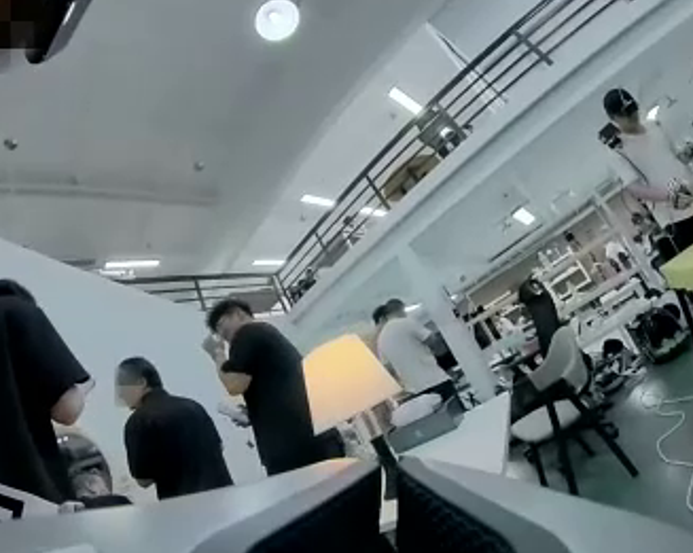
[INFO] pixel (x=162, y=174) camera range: 529 centimeters
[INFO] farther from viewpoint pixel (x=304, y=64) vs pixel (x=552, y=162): pixel (x=304, y=64)
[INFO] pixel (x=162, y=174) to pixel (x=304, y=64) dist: 304 centimeters
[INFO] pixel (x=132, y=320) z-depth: 224 centimeters
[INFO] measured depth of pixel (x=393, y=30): 402 centimeters
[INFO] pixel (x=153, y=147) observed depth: 478 centimeters
